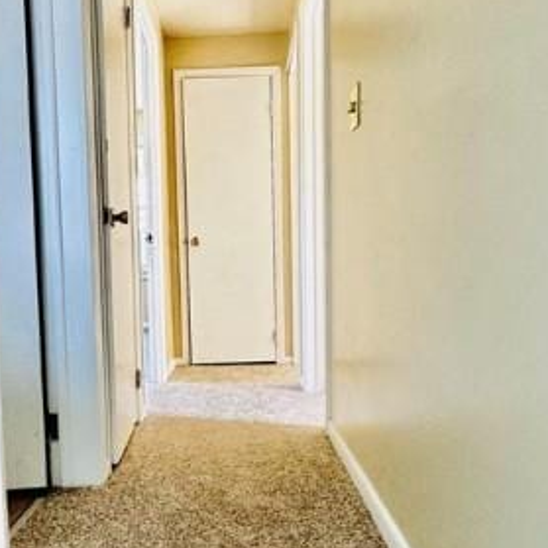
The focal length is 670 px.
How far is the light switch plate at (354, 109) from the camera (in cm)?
197.2
